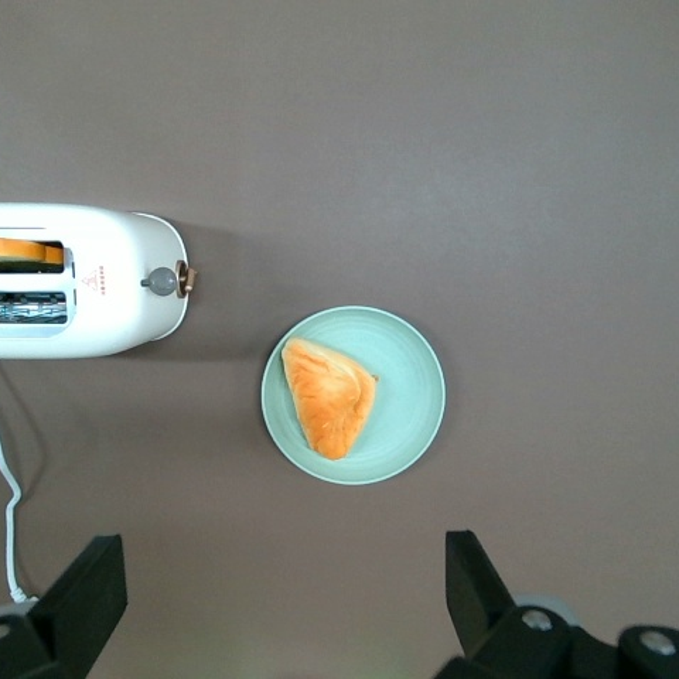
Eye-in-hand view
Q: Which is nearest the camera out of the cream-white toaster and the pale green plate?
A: The cream-white toaster
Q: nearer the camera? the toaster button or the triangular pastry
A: The toaster button
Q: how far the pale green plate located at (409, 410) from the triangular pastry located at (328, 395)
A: 10.3 cm
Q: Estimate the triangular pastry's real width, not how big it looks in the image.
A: 9.6 cm
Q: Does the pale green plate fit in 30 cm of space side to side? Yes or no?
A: Yes
